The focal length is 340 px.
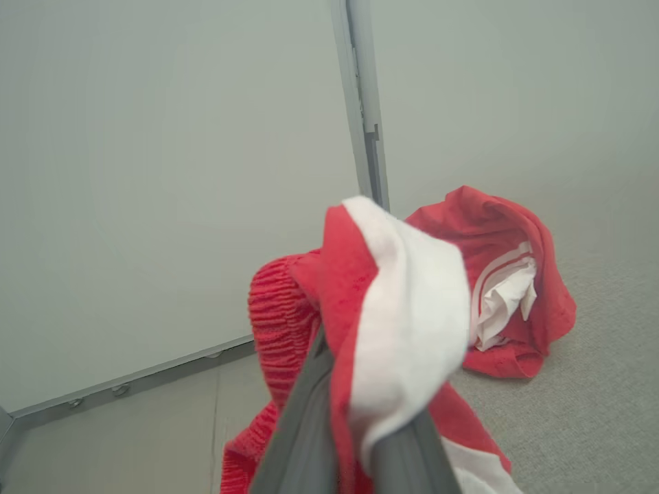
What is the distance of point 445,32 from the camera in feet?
2.35

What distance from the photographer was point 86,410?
0.84 m

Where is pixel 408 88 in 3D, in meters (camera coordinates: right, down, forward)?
(0.172, -0.345, 0.745)

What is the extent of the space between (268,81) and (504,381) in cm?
65.1

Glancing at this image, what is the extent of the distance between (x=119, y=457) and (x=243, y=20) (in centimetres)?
90.2

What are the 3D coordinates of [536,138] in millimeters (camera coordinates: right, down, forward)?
(545, -287, 862)

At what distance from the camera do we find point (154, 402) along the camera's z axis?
32.52 inches

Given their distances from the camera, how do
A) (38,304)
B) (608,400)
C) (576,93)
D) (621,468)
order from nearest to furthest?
(621,468), (608,400), (38,304), (576,93)

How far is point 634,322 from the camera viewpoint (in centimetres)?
26.7

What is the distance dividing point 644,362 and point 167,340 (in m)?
0.87

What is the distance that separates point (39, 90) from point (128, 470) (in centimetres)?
72.1

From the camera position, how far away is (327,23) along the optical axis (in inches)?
26.13

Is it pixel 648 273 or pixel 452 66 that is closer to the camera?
pixel 648 273

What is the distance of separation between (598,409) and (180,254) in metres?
0.75

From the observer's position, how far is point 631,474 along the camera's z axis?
0.17 metres

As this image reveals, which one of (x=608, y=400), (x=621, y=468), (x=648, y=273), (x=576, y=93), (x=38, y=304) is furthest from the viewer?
(x=576, y=93)

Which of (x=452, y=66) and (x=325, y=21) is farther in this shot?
(x=452, y=66)

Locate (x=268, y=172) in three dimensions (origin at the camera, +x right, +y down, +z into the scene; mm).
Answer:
(-128, -156, 734)

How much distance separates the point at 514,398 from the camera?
0.781 ft

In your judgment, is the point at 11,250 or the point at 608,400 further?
the point at 11,250

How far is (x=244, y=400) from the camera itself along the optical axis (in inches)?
30.44

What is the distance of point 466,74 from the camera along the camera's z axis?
0.76 m

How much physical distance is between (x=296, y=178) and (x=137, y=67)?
335 mm
